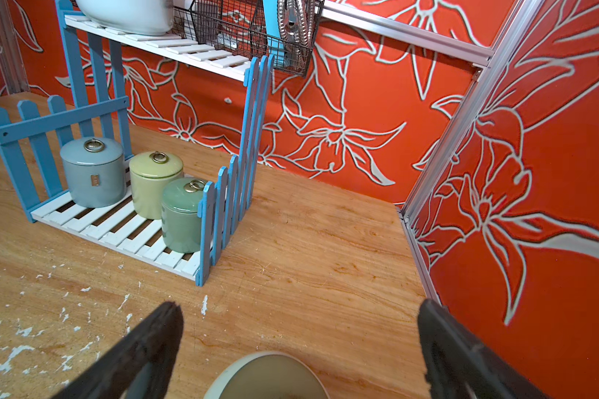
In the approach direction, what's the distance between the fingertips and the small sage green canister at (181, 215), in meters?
around 0.223 m

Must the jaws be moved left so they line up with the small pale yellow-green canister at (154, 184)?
yep

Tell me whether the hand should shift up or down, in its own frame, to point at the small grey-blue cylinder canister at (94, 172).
down

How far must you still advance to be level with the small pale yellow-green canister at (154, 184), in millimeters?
around 277 mm

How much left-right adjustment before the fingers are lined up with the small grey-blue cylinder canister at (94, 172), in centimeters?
left: 31.6 cm

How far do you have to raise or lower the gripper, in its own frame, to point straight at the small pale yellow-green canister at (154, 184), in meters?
down: 0.099 m

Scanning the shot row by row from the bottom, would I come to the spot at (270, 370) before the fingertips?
yep

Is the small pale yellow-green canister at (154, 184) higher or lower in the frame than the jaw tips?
higher

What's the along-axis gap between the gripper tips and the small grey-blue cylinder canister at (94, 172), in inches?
around 10.8 in

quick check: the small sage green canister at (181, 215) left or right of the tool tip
left

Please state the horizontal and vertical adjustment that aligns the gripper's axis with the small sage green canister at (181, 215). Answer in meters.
left: 0.166 m; down: 0.116 m

